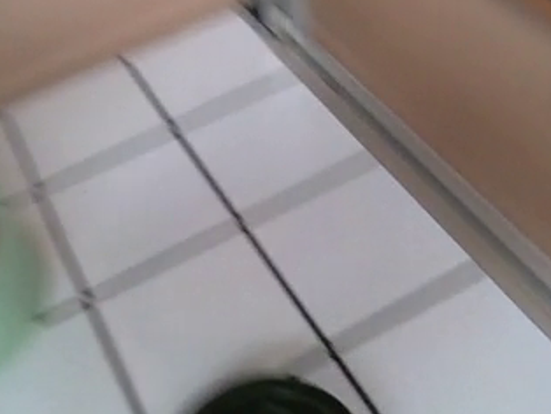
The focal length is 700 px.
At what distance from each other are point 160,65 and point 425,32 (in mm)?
197

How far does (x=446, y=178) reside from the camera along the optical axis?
426 millimetres

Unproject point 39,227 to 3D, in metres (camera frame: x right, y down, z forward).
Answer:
(-0.149, 0.013, 0.428)

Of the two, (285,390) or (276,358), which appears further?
(276,358)

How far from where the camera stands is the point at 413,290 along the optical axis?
1.218 ft

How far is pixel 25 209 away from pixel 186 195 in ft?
0.352

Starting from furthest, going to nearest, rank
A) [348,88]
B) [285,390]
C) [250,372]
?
[348,88] > [250,372] > [285,390]

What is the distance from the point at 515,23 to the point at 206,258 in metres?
0.207

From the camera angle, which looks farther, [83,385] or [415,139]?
[415,139]

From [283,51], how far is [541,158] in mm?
209

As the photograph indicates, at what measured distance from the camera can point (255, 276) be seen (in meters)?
0.387

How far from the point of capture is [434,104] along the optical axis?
45.8 centimetres

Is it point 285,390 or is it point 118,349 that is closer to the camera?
point 285,390

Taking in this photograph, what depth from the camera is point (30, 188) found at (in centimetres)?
45.1

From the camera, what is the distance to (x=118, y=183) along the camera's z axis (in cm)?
44.5

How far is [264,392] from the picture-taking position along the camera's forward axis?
30.2 cm

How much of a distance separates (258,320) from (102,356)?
3.38 inches

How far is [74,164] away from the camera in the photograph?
462 mm

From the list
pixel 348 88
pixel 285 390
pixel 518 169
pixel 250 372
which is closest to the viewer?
pixel 285 390

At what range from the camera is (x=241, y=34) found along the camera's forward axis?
0.536 meters

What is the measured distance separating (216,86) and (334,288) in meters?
0.193

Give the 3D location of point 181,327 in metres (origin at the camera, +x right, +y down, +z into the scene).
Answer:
(-0.051, 0.065, 0.371)

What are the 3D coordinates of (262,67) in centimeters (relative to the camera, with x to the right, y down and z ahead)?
(-1.0, -10.1, 50.7)
